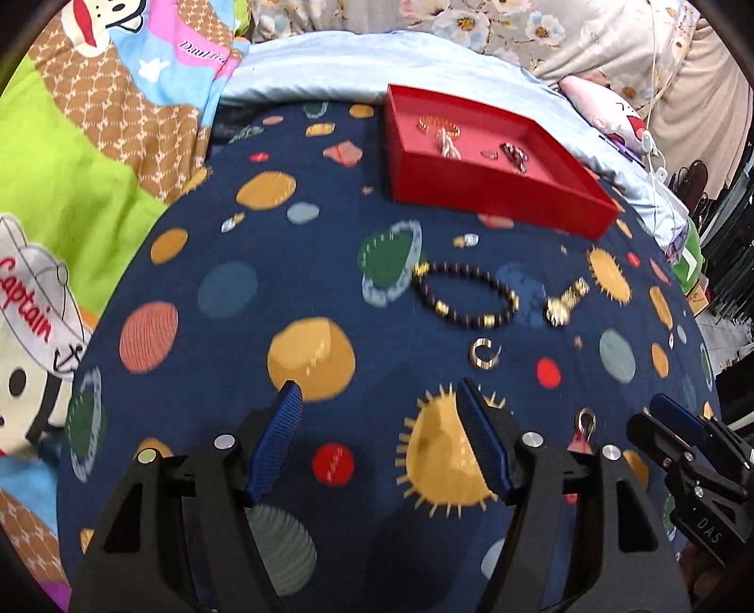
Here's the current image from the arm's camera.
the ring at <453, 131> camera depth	13.3 in
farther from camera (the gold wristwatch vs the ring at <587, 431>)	the gold wristwatch
